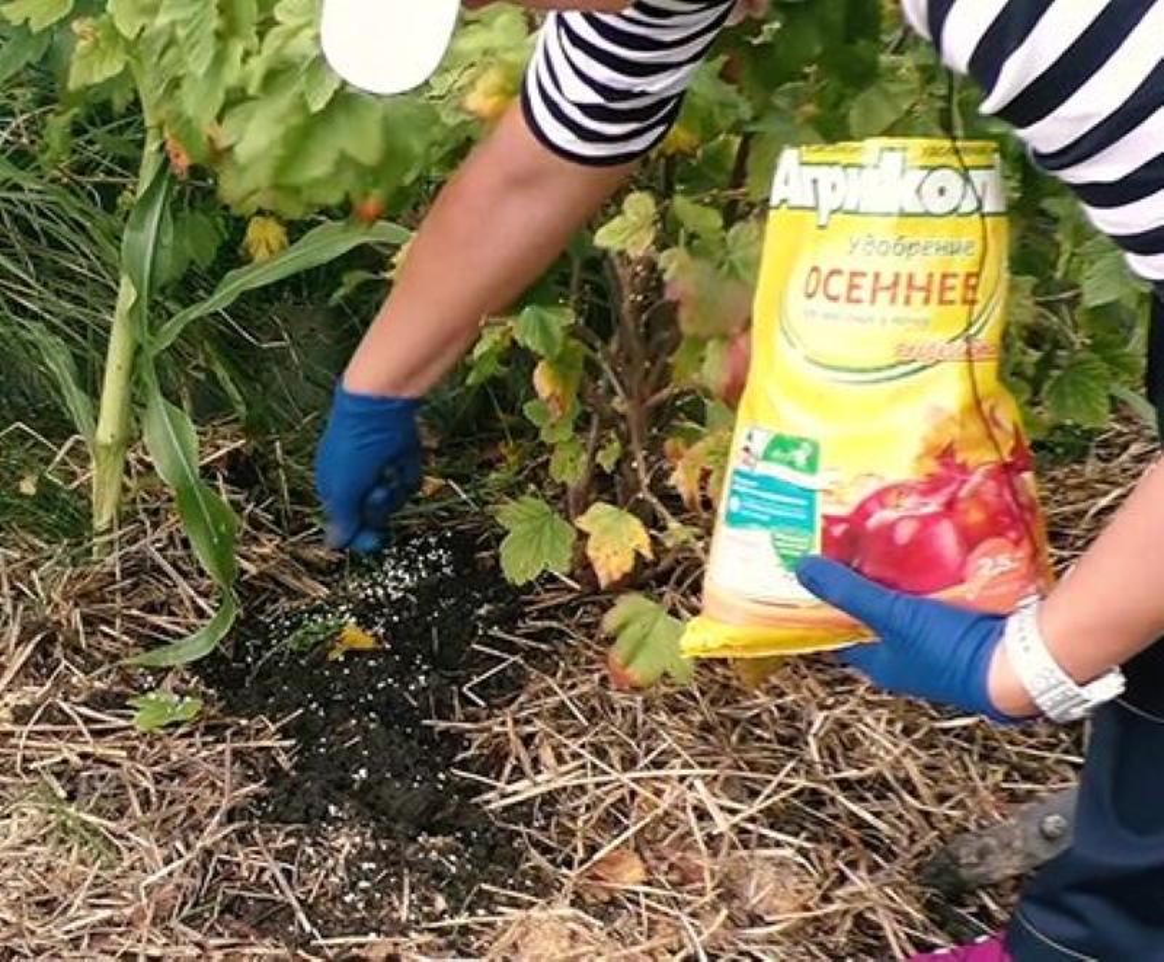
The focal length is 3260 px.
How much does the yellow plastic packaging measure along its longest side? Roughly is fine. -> 0.3 m
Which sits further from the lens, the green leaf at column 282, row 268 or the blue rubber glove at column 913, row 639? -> The green leaf
